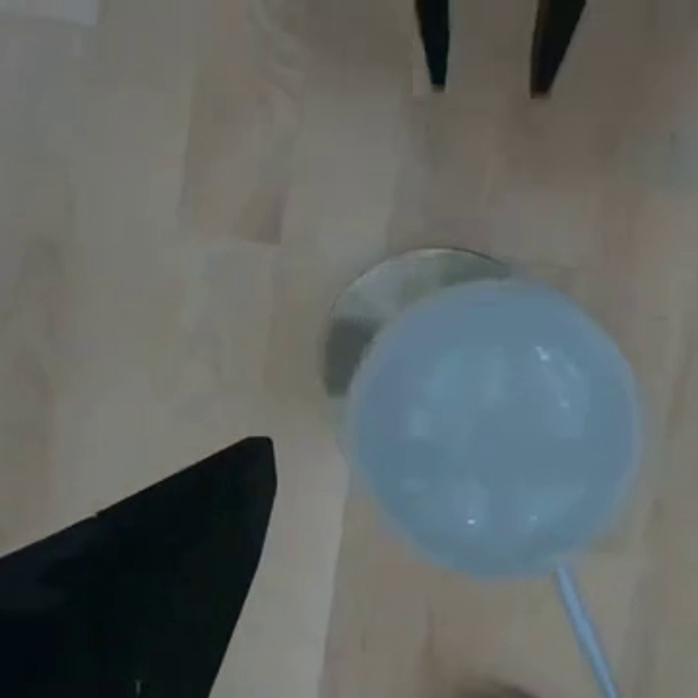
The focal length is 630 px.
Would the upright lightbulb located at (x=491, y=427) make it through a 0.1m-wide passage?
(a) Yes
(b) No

a

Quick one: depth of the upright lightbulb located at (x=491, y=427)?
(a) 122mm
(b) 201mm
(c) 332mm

a

